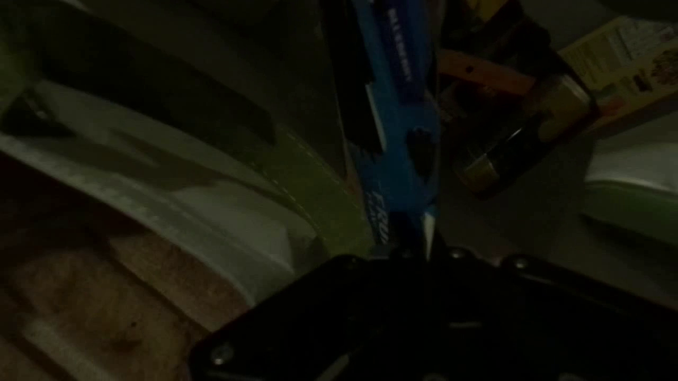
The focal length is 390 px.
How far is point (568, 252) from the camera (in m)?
0.512
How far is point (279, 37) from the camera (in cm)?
47.6
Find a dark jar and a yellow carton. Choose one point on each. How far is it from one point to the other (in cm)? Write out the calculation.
Dark jar: at (525, 138), depth ≈ 39.4 cm
Yellow carton: at (624, 63), depth ≈ 39.2 cm
Gap across the image ≈ 12.4 cm
Depth gap = 39.4 − 39.2 = 0.2 cm
Distance = √(gap across the image² + depth gap²) = √(12.4² + 0.2²) = 12.4 cm
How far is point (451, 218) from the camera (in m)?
0.485
